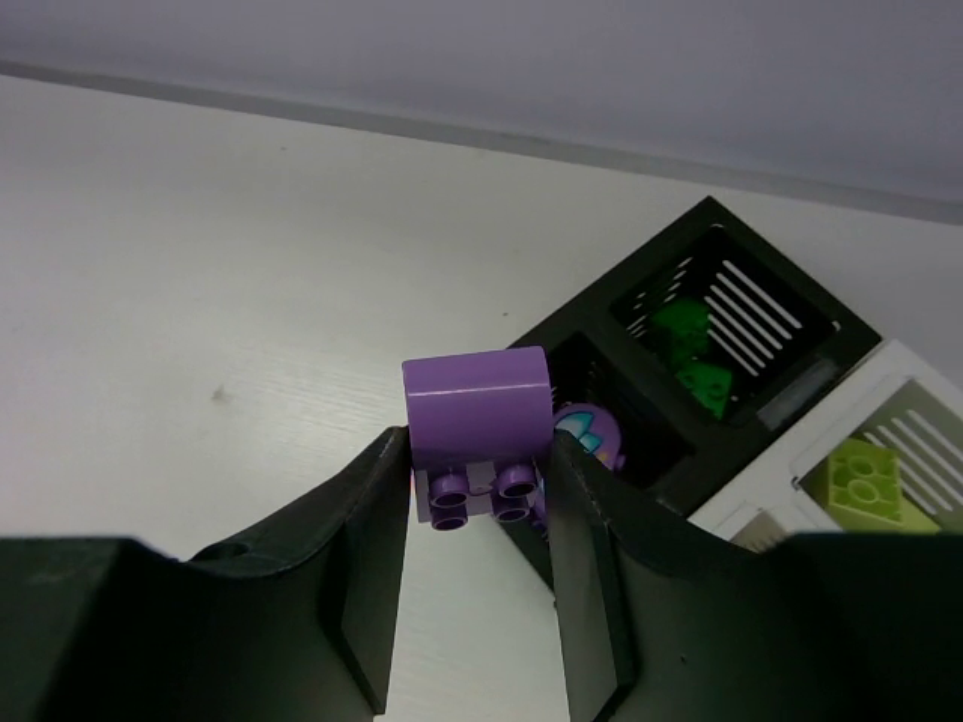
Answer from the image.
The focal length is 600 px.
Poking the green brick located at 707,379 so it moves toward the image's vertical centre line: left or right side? right
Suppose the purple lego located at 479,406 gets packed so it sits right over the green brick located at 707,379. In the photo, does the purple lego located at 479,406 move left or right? right
